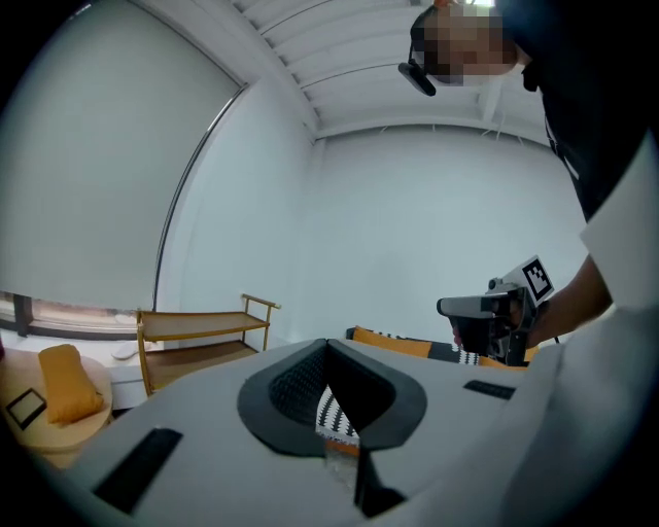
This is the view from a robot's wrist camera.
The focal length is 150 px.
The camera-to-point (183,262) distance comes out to 65 centimeters.
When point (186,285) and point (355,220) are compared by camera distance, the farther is point (355,220).
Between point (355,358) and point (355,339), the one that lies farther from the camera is point (355,339).
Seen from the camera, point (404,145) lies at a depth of 124 centimeters.
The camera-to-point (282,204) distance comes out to 129 centimeters.
